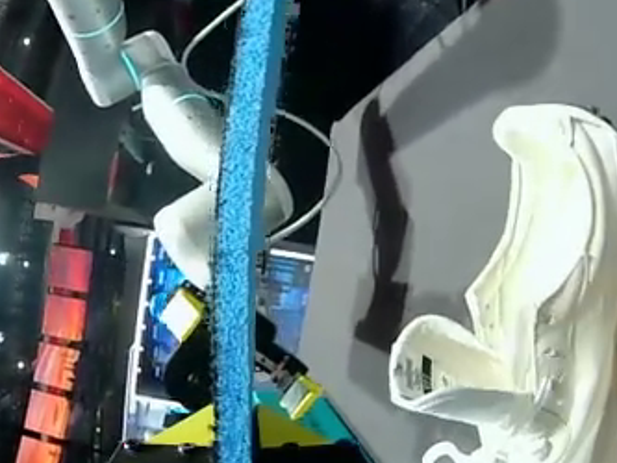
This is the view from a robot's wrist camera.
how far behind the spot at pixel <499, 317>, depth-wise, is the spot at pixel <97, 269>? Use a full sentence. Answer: In this image, the spot at pixel <97, 269> is behind the spot at pixel <499, 317> by roughly 4.77 metres.
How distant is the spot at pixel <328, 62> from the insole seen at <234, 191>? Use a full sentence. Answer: The segment joining the insole seen at <234, 191> and the spot at pixel <328, 62> has a length of 2.67 metres.
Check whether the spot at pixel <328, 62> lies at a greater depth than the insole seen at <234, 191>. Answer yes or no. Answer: Yes.
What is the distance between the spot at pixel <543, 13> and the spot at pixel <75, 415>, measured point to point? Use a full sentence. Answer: The spot at pixel <75, 415> lies at a distance from the spot at pixel <543, 13> of about 6.46 metres.
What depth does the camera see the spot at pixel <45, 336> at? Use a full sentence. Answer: The depth at the spot at pixel <45, 336> is 4.65 metres.
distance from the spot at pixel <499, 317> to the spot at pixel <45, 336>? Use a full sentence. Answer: The spot at pixel <499, 317> and the spot at pixel <45, 336> sit about 6.10 metres from each other.
